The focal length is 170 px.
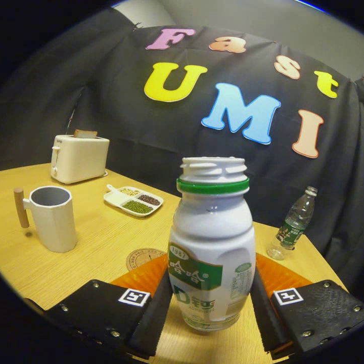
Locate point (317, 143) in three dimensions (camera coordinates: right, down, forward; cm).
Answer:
(66.2, -23.9, 60.8)

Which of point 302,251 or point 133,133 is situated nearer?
point 302,251

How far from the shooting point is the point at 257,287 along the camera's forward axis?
0.077 meters

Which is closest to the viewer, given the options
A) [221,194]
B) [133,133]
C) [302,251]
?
[221,194]

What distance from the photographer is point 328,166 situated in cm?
59.3

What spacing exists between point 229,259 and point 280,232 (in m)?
0.345

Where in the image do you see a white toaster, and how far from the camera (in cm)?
[79, 157], 55.6 cm

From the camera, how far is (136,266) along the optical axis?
23.2cm

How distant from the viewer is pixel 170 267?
9.3cm

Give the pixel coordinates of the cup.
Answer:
(52, 217)

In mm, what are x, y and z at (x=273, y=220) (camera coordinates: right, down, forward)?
(455, 225, 720)

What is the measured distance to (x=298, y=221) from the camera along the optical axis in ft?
0.979

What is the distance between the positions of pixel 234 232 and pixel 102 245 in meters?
0.280

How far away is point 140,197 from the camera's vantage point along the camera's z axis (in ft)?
1.691

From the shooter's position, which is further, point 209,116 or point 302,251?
point 209,116

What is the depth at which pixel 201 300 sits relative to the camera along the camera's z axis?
81 mm

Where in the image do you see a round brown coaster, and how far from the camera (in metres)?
(140,257), 0.259 metres

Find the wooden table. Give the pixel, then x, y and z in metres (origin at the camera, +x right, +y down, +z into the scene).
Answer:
(98, 242), at (-0.165, 0.126, 0.270)

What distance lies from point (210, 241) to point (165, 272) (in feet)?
0.194

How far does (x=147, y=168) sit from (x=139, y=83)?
0.639 metres

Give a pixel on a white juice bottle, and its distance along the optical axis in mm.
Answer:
(211, 238), 74 mm

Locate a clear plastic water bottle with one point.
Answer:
(295, 222)

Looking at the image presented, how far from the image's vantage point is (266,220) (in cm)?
73.1
